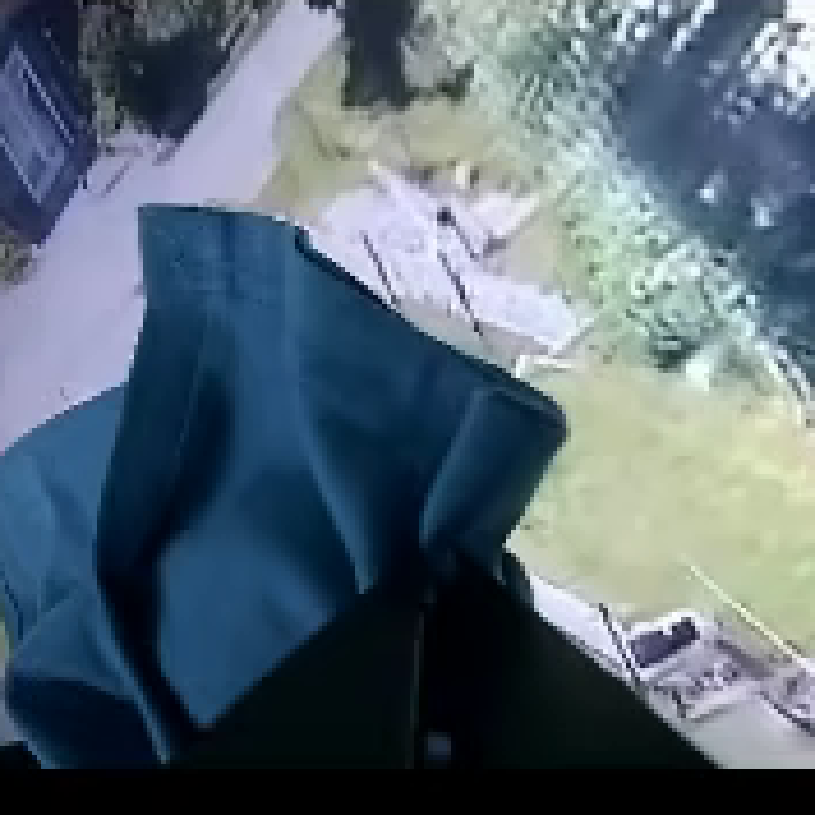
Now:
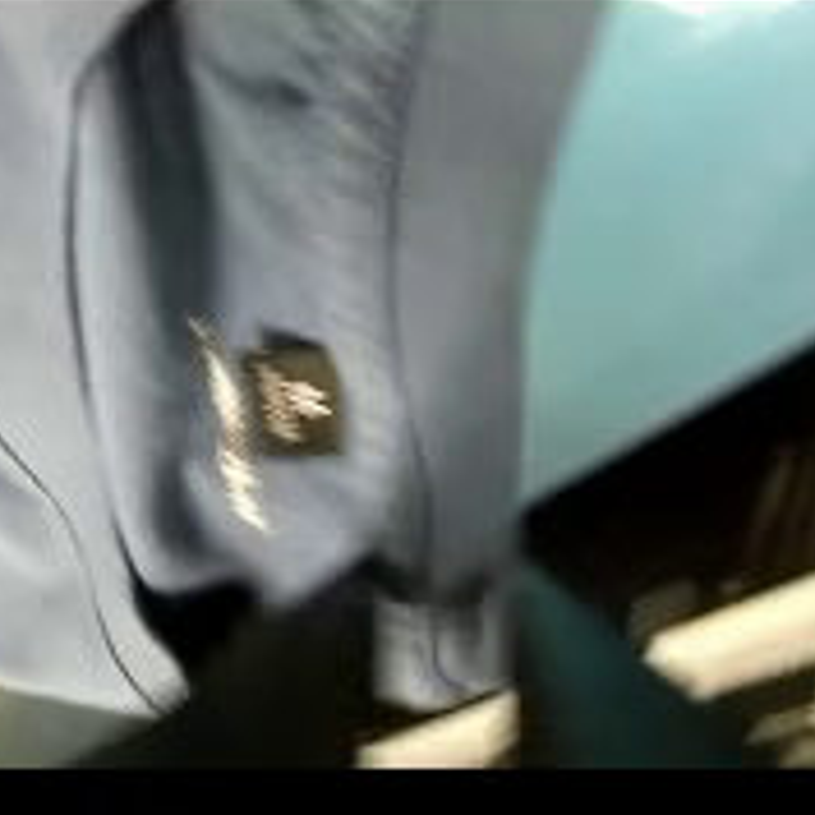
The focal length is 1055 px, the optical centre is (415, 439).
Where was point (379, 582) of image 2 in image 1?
on the gripper
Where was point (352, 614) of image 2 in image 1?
on the gripper
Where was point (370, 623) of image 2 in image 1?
on the gripper
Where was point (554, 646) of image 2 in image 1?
on the gripper
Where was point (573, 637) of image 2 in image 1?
on the gripper
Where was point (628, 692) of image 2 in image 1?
on the gripper
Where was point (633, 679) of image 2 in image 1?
on the gripper
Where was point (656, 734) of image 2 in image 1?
on the gripper
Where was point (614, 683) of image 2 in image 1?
on the gripper
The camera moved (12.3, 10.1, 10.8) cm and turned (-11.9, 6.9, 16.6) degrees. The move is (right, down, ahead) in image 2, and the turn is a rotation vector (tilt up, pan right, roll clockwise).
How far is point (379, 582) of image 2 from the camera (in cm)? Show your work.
Same point in image 1: it moves with the camera, so can't triangulate
Depth ≈ 15.7 cm
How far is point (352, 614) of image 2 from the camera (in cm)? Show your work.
Same point in image 1: it moves with the camera, so can't triangulate
Depth ≈ 13.8 cm
